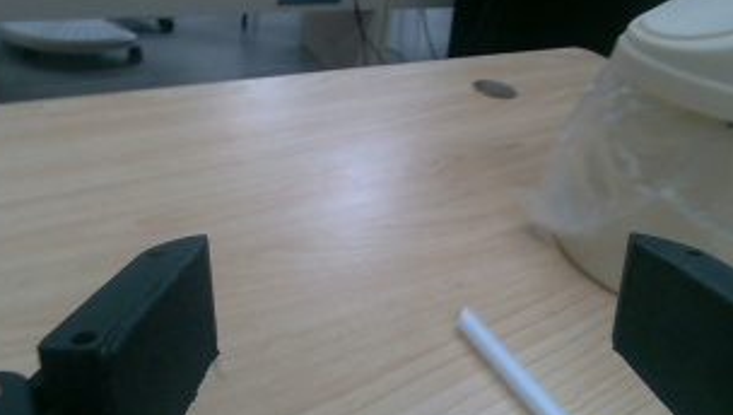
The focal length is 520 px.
how much farther the point at (150,242) is than the point at (707,380) (cm) ... 22.5
the point at (413,256)/the point at (717,367) farther from lens ... point at (413,256)
the point at (314,186) → the point at (676,66) length (cm) ... 22.5
distance from the point at (413,256) to the point at (717,367) (cm) ... 25.1
